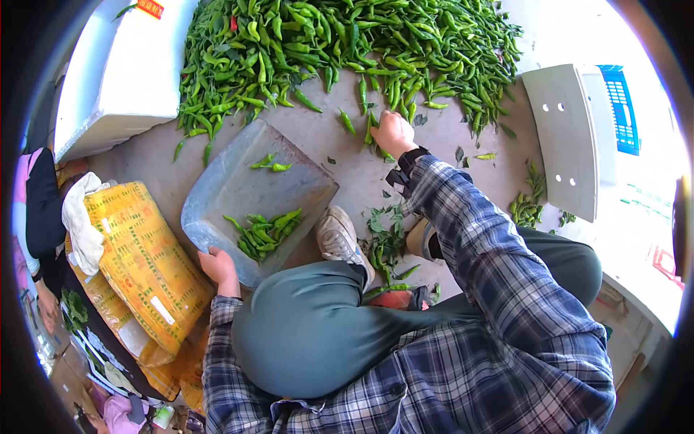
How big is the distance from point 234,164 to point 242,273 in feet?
0.873

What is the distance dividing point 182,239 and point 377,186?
595 millimetres

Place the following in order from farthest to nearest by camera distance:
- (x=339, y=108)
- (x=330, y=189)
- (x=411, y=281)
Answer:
(x=411, y=281)
(x=330, y=189)
(x=339, y=108)

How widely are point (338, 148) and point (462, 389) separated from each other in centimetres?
51.5

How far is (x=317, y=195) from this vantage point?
0.544 meters

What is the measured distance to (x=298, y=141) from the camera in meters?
0.496

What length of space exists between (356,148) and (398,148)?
162mm

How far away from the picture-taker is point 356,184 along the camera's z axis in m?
0.543

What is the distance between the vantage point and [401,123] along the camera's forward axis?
0.409 m

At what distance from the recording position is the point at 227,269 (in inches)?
16.00

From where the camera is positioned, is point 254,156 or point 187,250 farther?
point 187,250

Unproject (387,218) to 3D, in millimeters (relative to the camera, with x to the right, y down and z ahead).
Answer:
(94, -22, 578)

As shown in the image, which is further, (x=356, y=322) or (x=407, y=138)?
(x=407, y=138)

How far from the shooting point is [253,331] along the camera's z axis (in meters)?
0.159

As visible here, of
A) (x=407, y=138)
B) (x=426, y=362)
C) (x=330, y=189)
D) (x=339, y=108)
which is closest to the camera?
(x=426, y=362)

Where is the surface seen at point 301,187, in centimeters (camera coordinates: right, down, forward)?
(-12.3, -9.7, 53.2)

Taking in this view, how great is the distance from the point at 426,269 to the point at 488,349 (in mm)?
492

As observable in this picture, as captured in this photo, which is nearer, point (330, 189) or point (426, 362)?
point (426, 362)

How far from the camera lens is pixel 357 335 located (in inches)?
8.17

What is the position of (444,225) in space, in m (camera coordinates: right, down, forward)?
(0.131, -0.001, 0.292)

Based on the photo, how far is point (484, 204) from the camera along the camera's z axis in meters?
0.251

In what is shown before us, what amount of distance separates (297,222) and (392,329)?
1.200 feet

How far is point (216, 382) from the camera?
21.7cm
